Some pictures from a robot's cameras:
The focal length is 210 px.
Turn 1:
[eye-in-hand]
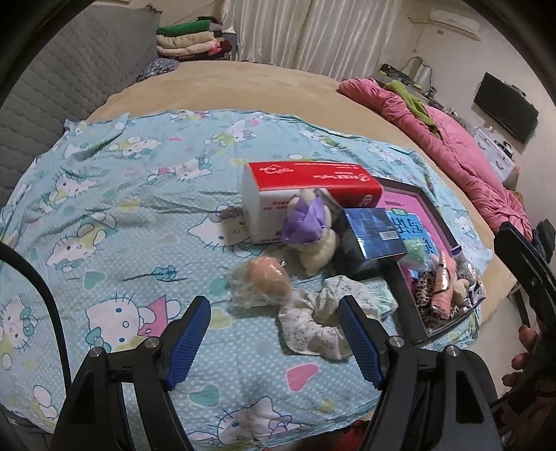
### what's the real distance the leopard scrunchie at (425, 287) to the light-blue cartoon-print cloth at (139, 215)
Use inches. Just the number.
16.8

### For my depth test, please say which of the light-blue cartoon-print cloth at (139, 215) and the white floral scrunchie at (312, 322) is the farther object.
light-blue cartoon-print cloth

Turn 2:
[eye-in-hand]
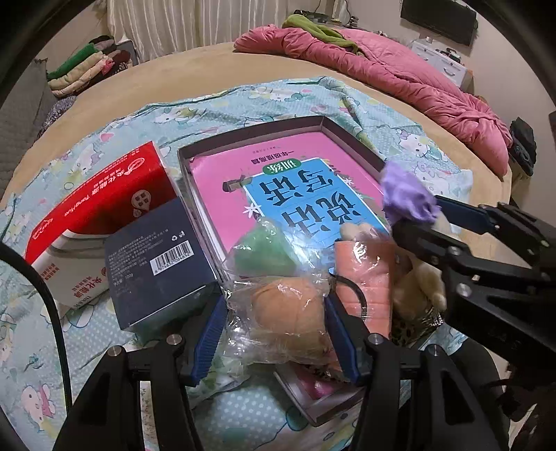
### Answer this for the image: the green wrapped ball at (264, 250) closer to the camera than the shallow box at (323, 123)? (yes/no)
Yes

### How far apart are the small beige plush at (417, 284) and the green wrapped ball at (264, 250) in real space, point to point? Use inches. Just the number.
4.3

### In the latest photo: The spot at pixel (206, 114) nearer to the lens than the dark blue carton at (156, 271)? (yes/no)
No

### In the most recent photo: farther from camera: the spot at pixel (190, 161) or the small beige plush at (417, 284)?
spot at pixel (190, 161)

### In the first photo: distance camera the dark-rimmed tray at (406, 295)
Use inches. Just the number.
9.4

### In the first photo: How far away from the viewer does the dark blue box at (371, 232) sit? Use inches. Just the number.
9.5

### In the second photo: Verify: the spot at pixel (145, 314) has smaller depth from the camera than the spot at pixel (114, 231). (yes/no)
Yes

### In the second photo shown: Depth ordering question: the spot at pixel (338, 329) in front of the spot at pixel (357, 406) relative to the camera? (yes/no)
Yes

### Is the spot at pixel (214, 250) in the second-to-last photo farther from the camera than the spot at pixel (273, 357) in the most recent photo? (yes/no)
Yes

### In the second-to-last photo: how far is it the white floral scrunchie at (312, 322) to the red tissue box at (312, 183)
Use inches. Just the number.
6.0

